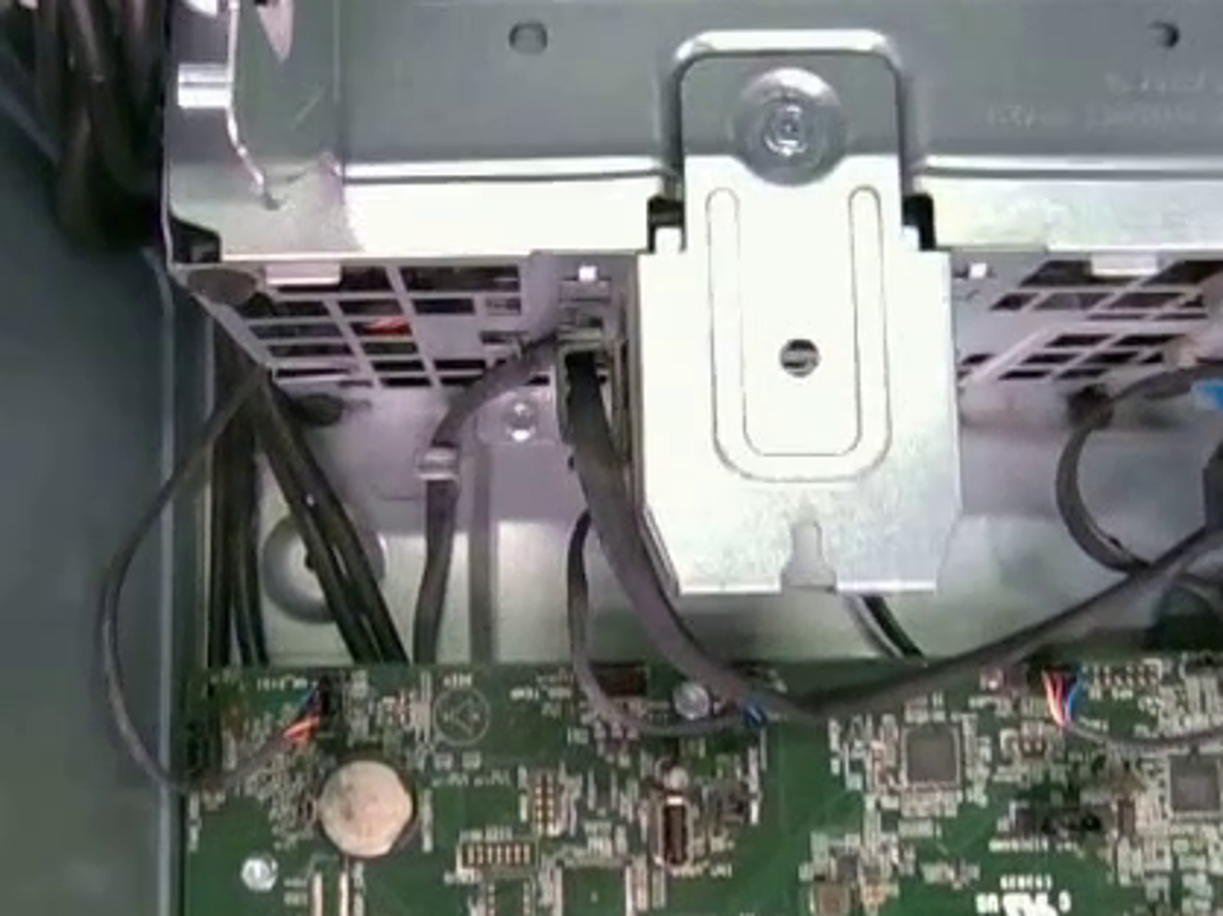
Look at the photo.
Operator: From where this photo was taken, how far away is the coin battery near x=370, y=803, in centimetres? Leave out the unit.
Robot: 24.7
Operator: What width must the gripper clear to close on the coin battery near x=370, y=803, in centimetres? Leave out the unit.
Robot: 1.9
